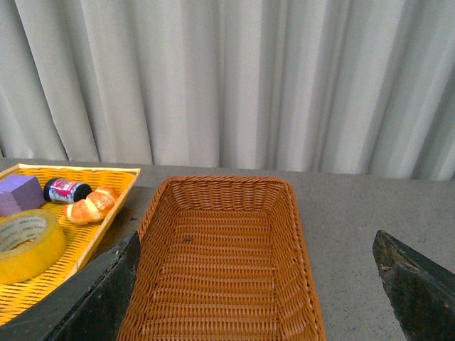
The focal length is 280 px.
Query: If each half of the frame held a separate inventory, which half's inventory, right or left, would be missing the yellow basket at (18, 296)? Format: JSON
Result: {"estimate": "right"}
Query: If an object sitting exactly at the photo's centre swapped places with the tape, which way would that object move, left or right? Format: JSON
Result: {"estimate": "left"}
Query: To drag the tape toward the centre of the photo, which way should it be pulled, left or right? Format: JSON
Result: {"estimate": "right"}
